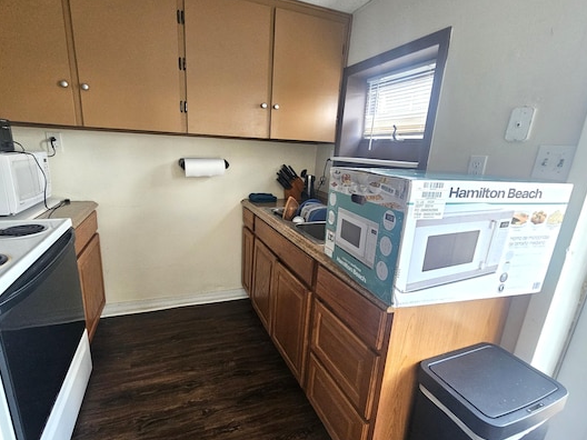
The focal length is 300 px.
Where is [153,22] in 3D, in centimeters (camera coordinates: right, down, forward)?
(-81, -113, 170)

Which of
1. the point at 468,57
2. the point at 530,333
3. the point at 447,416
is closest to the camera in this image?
the point at 447,416

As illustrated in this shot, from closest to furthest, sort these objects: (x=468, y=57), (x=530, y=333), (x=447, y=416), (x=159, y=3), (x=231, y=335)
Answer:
(x=447, y=416) < (x=530, y=333) < (x=468, y=57) < (x=159, y=3) < (x=231, y=335)

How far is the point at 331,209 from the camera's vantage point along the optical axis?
1.15m

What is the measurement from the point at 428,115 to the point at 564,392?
1.24 metres

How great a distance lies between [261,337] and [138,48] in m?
1.99

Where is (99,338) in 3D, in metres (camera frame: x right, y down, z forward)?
(-1.33, 0.81, 1.93)

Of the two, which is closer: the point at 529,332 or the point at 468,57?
the point at 529,332

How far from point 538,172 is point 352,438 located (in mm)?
1218

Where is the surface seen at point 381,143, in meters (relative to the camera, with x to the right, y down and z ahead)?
(0.60, -0.52, 2.10)

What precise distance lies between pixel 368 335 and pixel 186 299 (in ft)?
6.08

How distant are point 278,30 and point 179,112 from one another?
85cm

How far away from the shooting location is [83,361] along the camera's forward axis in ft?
4.79

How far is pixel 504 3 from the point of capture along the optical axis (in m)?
1.24

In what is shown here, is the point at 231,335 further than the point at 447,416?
Yes

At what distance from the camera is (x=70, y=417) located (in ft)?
4.00

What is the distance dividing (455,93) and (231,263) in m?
1.97

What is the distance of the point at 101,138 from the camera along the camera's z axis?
1963 mm

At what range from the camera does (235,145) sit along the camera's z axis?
234 centimetres

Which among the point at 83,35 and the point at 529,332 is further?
the point at 83,35

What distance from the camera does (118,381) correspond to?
1.58 meters

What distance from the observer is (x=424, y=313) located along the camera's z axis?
100cm

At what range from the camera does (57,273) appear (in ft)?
3.62
